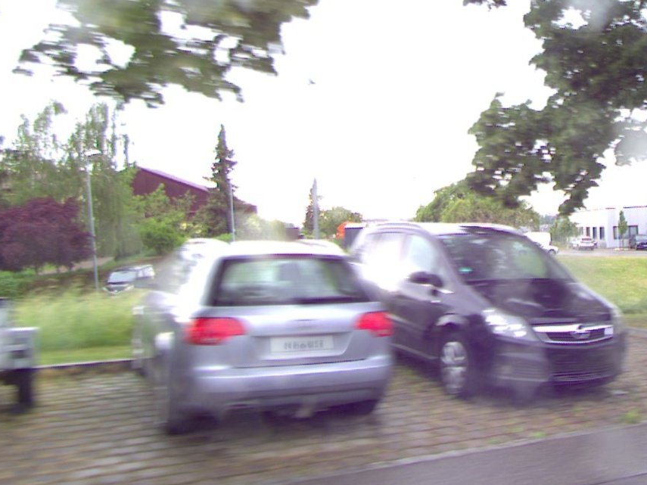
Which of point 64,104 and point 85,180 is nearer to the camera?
point 85,180

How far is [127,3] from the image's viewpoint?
15.5ft

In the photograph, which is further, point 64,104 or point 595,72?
point 64,104

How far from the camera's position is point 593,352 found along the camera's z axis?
6.33m

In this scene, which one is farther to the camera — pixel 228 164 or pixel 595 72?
pixel 228 164

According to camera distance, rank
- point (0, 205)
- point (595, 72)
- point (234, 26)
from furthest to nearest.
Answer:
point (0, 205)
point (595, 72)
point (234, 26)

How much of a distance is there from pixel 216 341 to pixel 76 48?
117 inches

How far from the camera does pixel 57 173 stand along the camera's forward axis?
49.9m

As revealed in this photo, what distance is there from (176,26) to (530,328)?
12.2ft

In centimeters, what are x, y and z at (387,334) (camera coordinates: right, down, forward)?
(50, 67, 572)

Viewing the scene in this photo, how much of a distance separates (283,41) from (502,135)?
6262 millimetres

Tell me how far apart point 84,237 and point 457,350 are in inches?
1617

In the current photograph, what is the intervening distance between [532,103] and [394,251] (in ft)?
21.4

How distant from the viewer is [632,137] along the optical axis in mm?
9811

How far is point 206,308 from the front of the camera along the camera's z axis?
5.31 metres

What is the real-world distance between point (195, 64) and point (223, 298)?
5.04ft

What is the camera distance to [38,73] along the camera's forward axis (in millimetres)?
6992

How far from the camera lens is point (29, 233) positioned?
4054 centimetres

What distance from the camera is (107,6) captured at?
4.52 m

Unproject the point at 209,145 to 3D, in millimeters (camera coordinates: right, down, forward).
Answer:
(-10834, -9151, 76363)

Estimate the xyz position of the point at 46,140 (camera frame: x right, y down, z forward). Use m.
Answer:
(-16.69, -6.11, 49.91)

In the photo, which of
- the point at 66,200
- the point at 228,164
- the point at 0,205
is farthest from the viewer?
the point at 228,164

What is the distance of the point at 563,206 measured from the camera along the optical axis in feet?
41.4
